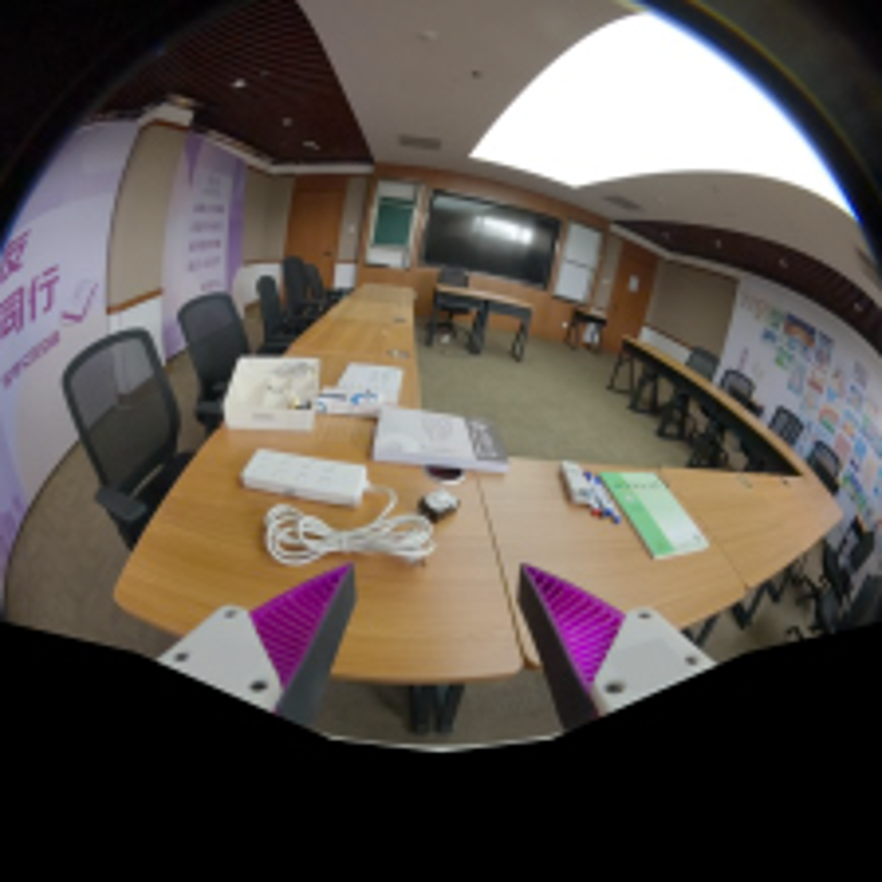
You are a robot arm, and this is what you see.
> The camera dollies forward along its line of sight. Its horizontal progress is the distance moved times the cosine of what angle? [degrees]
30
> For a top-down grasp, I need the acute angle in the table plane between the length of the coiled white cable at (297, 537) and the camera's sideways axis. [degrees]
10
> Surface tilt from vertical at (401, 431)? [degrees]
89
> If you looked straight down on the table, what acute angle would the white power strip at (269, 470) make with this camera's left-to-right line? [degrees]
0
